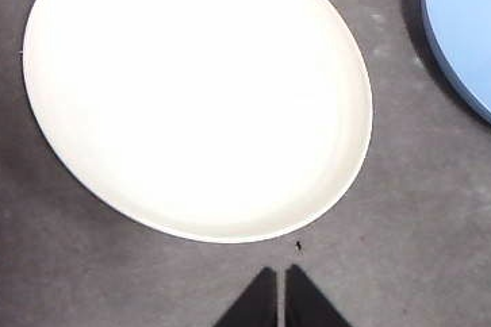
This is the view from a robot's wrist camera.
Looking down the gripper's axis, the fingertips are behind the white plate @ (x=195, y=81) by 0.26 m.
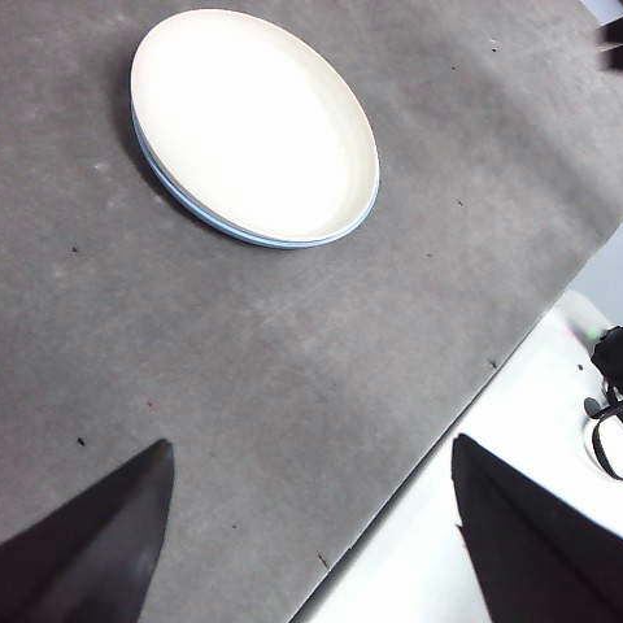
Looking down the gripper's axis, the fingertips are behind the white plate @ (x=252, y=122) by 0.41 m.
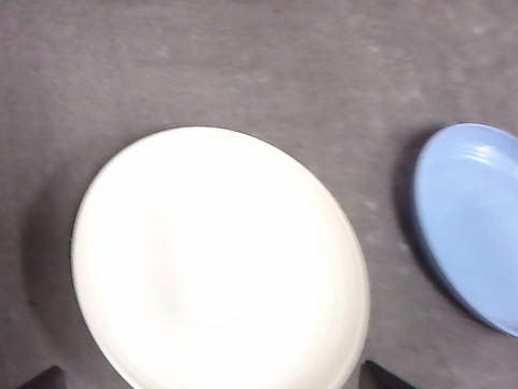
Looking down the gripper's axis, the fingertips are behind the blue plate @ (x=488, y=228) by 0.33 m.
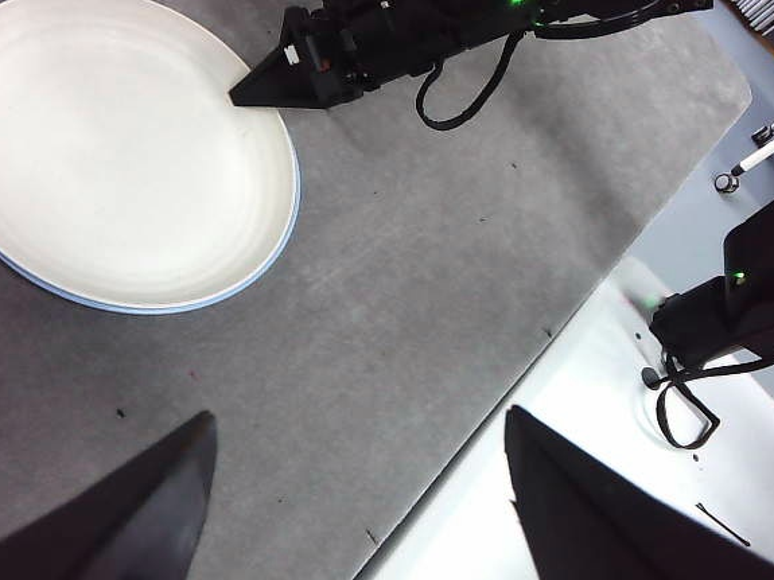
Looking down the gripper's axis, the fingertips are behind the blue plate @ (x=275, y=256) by 0.26 m.
